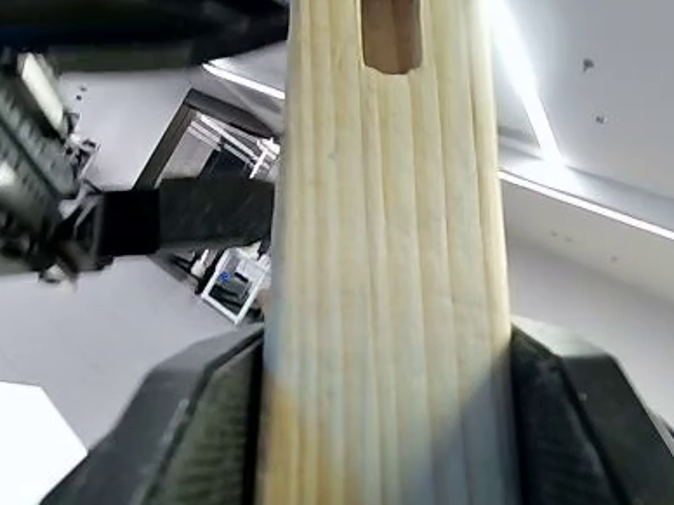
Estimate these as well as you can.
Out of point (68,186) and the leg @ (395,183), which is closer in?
The leg @ (395,183)
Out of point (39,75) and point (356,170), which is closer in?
Point (356,170)
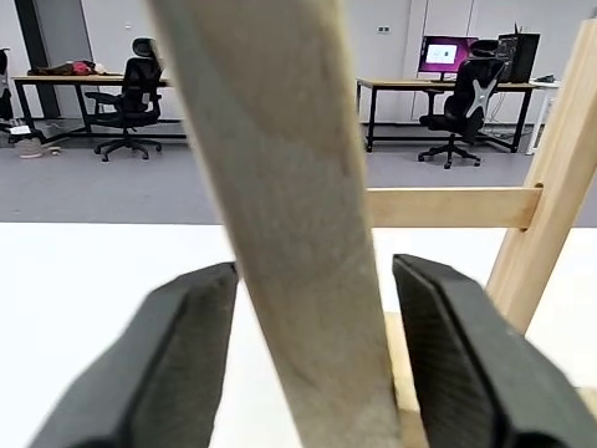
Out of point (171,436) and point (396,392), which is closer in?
Point (171,436)
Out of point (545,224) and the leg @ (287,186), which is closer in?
The leg @ (287,186)
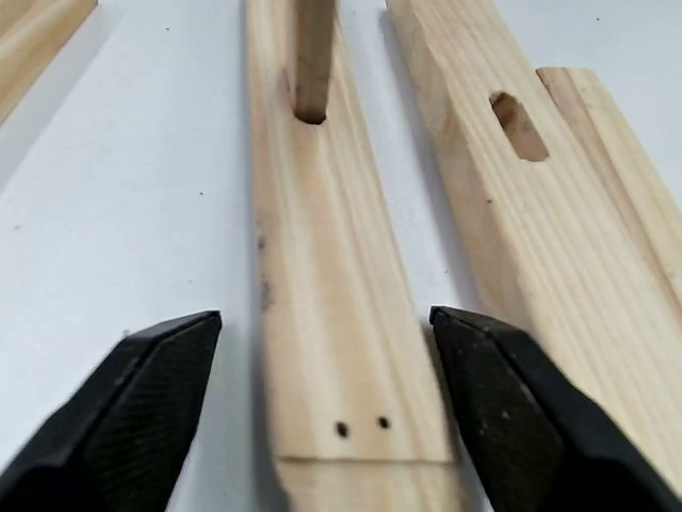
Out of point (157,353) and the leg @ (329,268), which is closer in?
Point (157,353)
